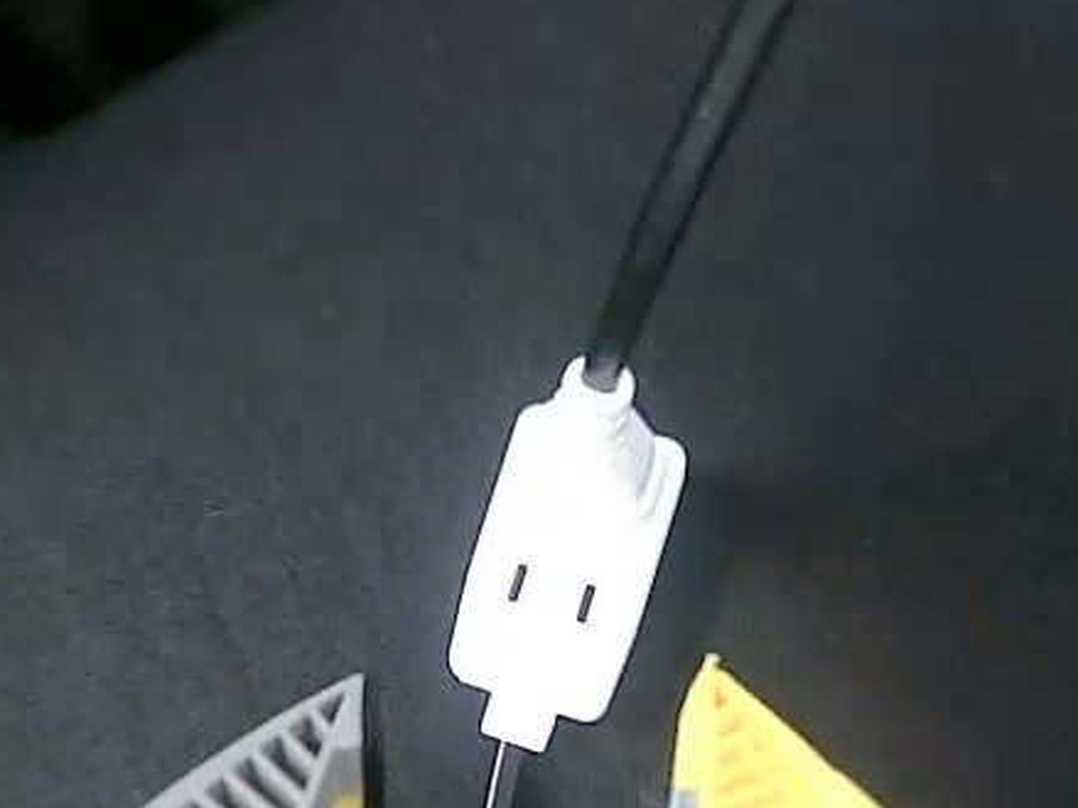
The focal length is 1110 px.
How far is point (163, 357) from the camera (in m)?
0.216
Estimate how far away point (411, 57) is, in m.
0.215
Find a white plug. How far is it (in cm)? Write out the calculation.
Pixel: (575, 524)
Edges: (483, 530), (651, 584)
Size in pixels = √((651 - 483)² + (584 - 530)²) = 176 px
Physical size ≈ 2.8 cm
Depth = focal length · physical size / size in pixels = 1110 · 2.8 / 176 = 17.7 cm
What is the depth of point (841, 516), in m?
0.184
